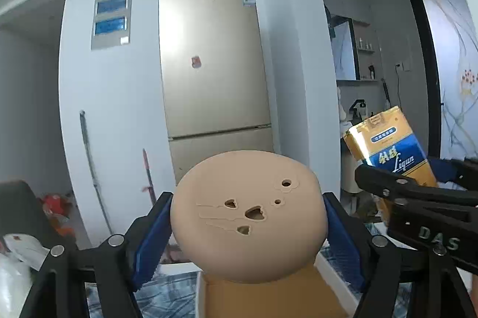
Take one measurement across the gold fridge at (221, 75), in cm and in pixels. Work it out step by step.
True size ≈ 52.7 cm
Edge pixels: (161, 84), (265, 70)
Size in the image = √((265 − 161)² + (84 − 70)²) = 105 px
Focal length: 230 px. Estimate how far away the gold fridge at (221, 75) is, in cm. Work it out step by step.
Depth = focal length × true size / size in the image = 230 × 52.7 / 105 = 115.4 cm
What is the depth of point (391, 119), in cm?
15.6
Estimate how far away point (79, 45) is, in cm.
127.8
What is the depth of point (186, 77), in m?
1.042
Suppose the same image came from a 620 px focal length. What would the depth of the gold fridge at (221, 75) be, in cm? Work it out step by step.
Depth = focal length × true size / size in the image = 620 × 52.7 / 105 = 311.2 cm
